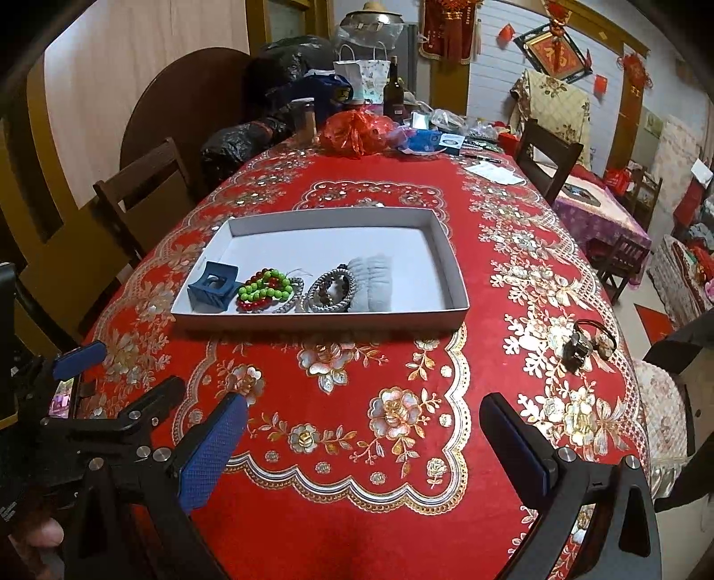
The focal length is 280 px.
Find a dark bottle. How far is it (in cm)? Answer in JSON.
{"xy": [395, 111], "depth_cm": 78.6}
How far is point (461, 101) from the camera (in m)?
1.897
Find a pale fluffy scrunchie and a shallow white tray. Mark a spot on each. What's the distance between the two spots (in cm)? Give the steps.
Pale fluffy scrunchie: at (370, 272), depth ≈ 29.2 cm
Shallow white tray: at (306, 240), depth ≈ 40.1 cm
Gap in the image plane ≈ 11.5 cm
Depth gap = 40.1 - 29.2 = 10.9 cm
Total distance = sqrt(gap in the image plane^2 + depth gap^2) = sqrt(11.5^2 + 10.9^2) = 15.8 cm
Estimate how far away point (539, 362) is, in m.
0.252
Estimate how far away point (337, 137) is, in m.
0.665
